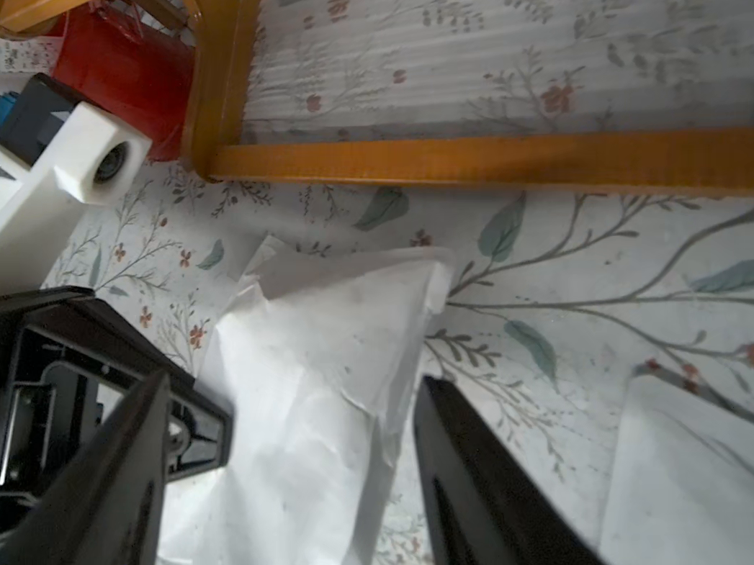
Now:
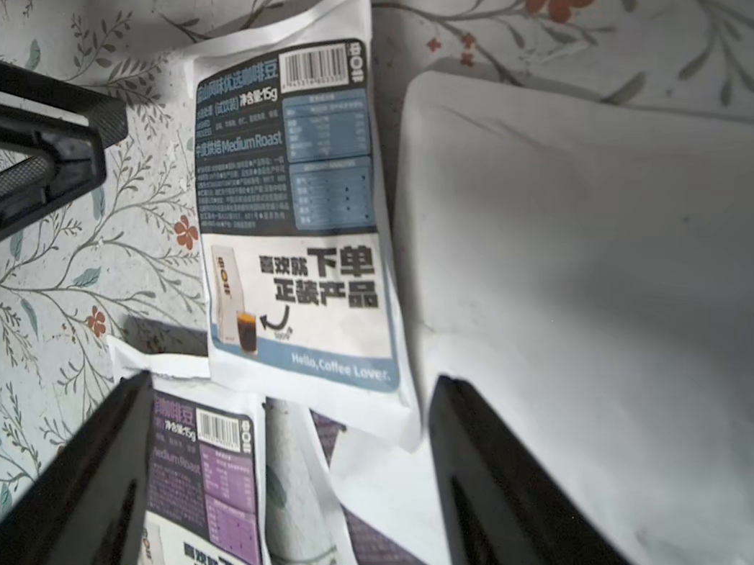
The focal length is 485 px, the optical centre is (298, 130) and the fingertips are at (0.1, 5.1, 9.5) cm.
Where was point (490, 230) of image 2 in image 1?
[726, 556]
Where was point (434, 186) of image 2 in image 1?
[662, 487]
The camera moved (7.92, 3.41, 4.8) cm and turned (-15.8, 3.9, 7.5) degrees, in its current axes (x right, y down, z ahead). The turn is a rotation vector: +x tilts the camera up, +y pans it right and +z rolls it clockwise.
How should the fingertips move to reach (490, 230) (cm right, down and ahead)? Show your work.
Match in image 1: (726, 556)
Lens distortion: small
With the camera's turn undone = (726, 556) rotated by (15.8, -3.9, -7.5) degrees = (646, 305)
Shift in x = 646 - 490 = 156 px
Pixels from centre = 646 - 298 = 348 px
Depth = (focal length * move right - pixels from centre * move ahead) / shift = (485 * 7.92 - 348 * 4.8) / 156 = (3841.2 - 1670.4) / 156 = 2170.8 / 156 = 13.9 cm
Right of the camera: about 5.5 cm
Down from the camera: about 2.7 cm
From the fingertips = (right, down, depth) - fingertips = (5.5, 2.7, 13.9) - (0.1, 5.1, 9.5) = (5.4, -2.4, 4.4) cm
Between the fingers? no
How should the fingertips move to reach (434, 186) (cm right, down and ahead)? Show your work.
Match in image 1: (662, 487)
Lens distortion: small
With the camera's turn undone = (662, 487) rotated by (15.8, -3.9, -7.5) degrees = (599, 264)
Shift in x = 599 - 434 = 165 px
Pixels from centre = 599 - 298 = 301 px
Depth = (focal length * move right - pixels from centre * move ahead) / shift = (485 * 7.92 - 301 * 4.8) / 165 = (3841.2 - 1444.8) / 165 = 2396.4 / 165 = 14.5 cm
Right of the camera = (x - centre x) * depth / focal length = (434 - 298) * 14.5 / 485 = 4.1 cm
Down from the camera = (y - centre y) * depth / focal length = (186 - 130) * 14.5 / 485 = 1.7 cm
From the fingertips = (right, down, depth) - fingertips = (4.1, 1.7, 14.5) - (0.1, 5.1, 9.5) = (4.0, -3.4, 5.0) cm
Between the fingers? no
